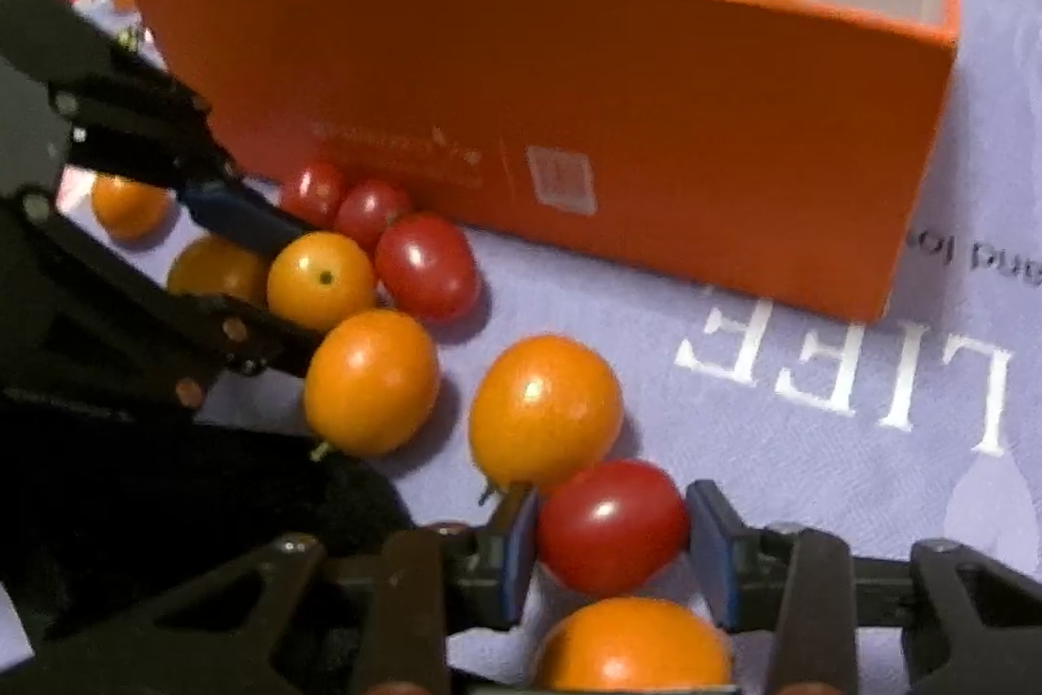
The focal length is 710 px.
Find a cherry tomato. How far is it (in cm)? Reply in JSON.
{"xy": [611, 527], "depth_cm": 13.1}
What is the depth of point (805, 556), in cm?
9.1
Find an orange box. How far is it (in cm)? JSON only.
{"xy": [586, 95], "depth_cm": 17.6}
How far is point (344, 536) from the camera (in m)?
0.164
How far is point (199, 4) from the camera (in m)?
0.200
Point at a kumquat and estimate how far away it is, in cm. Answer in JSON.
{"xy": [321, 279], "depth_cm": 19.9}
